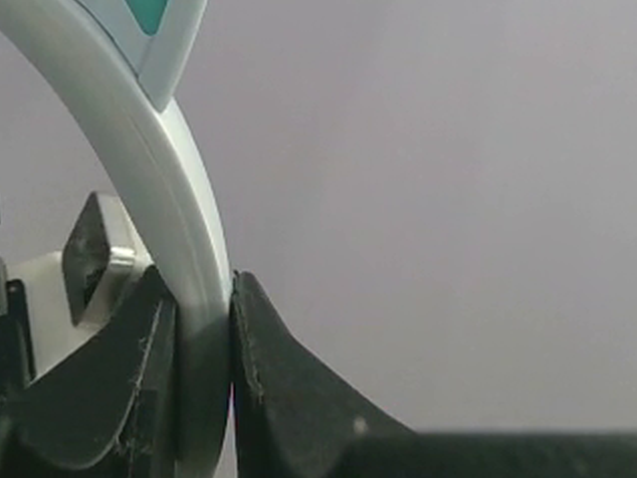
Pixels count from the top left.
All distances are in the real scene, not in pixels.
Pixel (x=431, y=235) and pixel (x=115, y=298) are 21.7 inches apart.
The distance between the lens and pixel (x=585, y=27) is 30.5 inches.
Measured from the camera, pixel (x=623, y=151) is 31.4 inches away.
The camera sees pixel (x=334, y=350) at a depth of 32.2 inches.
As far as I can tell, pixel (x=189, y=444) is 5.0 inches from the camera.
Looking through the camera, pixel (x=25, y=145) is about 30.8 inches away.
